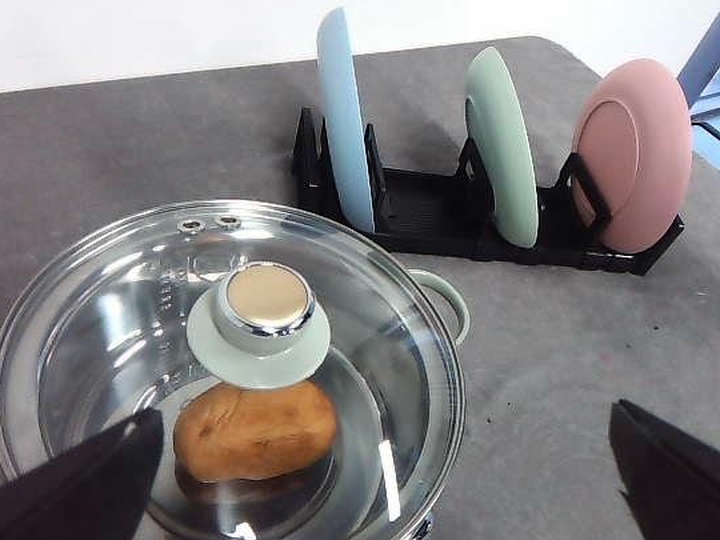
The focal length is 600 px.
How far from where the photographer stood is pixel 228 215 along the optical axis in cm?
38.6

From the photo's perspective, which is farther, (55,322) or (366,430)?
(366,430)

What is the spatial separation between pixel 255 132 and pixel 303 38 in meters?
0.196

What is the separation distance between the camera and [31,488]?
0.093m

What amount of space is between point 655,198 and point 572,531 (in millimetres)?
310

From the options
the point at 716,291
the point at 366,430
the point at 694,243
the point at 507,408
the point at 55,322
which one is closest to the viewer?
the point at 55,322

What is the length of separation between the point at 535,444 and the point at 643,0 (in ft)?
3.451

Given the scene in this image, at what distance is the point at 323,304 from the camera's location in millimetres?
432

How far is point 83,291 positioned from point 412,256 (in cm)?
34.4

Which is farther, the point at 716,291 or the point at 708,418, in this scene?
the point at 716,291

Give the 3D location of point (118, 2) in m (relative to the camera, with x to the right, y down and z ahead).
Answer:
(-0.249, -0.277, 0.647)

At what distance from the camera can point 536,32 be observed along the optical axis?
42.52 inches

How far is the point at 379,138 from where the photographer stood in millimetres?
755

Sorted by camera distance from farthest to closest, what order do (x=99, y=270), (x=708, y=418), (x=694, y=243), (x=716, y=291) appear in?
(x=694, y=243)
(x=716, y=291)
(x=708, y=418)
(x=99, y=270)

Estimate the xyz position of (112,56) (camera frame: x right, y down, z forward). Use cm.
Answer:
(-27.1, -23.5, 69.0)

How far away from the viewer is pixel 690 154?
53.6 centimetres

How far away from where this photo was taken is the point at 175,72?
2.435 ft

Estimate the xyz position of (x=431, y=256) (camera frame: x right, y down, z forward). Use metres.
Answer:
(0.075, -0.014, 0.629)

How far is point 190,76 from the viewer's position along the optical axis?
2.445 feet

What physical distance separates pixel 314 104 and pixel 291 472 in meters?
0.514

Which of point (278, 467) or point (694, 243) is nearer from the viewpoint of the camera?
point (278, 467)

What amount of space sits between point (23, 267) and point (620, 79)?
57.9 cm

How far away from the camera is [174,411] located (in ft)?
1.361
